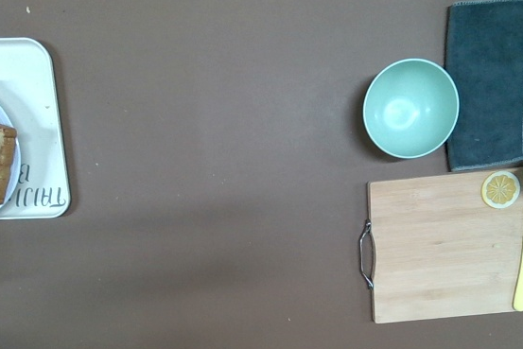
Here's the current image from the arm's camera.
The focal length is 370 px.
The lemon slice is the target; the vertical direction the wooden board at (448,249) needs to travel in the image is up.
In order to be centred horizontally, the wooden board at (448,249) would have to be shifted to the left.
